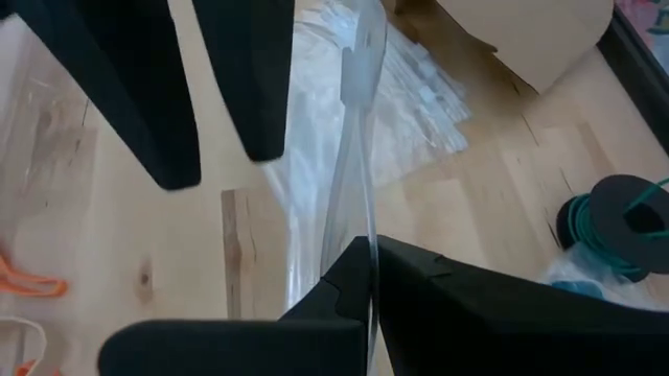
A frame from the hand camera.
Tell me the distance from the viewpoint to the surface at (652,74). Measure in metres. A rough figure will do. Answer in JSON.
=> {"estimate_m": 0.29}
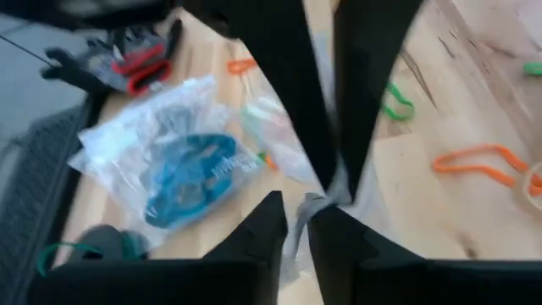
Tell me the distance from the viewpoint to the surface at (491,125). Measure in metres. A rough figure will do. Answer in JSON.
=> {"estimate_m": 0.24}
